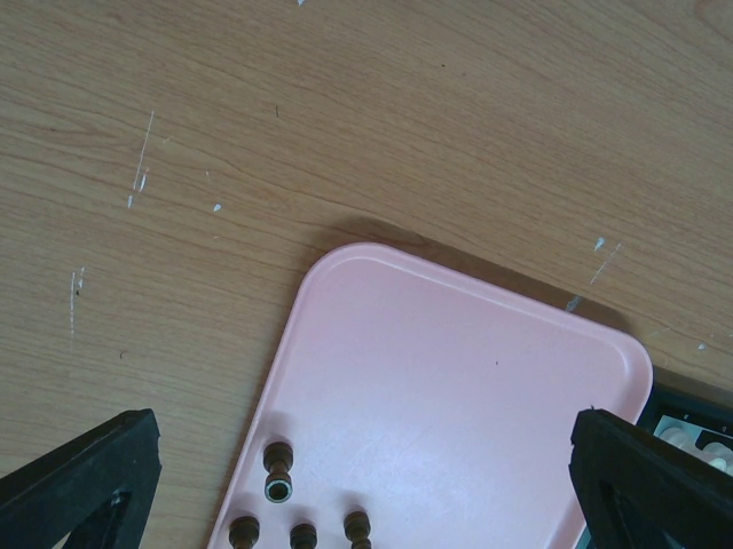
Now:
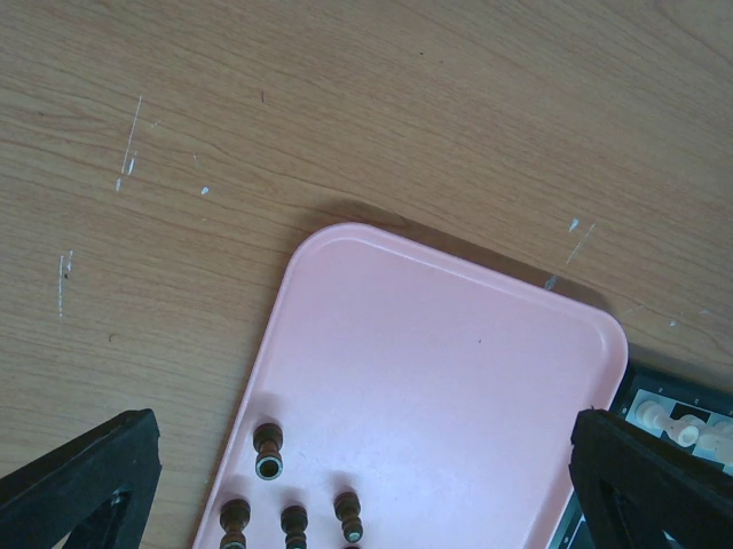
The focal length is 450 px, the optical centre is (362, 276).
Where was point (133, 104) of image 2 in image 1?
[145, 119]
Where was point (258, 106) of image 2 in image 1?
[272, 121]
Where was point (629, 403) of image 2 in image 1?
[652, 428]
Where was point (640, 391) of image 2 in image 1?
[664, 417]
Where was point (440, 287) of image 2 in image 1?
[457, 307]
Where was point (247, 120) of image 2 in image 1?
[261, 135]
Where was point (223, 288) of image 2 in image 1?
[235, 306]
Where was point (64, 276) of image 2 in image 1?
[76, 292]
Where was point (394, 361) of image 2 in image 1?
[408, 382]
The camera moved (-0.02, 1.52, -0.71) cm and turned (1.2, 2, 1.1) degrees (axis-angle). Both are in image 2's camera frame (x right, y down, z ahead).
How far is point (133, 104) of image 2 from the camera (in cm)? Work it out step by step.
In image 1: (145, 119)
Lens distortion: small
Corrected for the turn = (145, 119) rotated by (-1.2, -2, -1.1) degrees = (124, 131)
Shift in y = 131 - 104 = 27 px
Pixels from centre = 131 - 276 = -145 px
Depth = (focal length * move down - pixels from centre * move ahead) / shift = (450 * 1.52 - (-145) * (-0.71)) / 27 = (684 - 102.95) / 27 = 581.05 / 27 = 21.5 cm
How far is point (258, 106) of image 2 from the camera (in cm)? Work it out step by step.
In image 1: (272, 121)
Lens distortion: small
Corrected for the turn = (272, 121) rotated by (-1.2, -2, -1.1) degrees = (253, 132)
Shift in y = 132 - 106 = 26 px
Pixels from centre = 132 - 276 = -144 px
Depth = (focal length * move down - pixels from centre * move ahead) / shift = (450 * 1.52 - (-144) * (-0.71)) / 26 = (684 - 102.24) / 26 = 581.76 / 26 = 22.4 cm
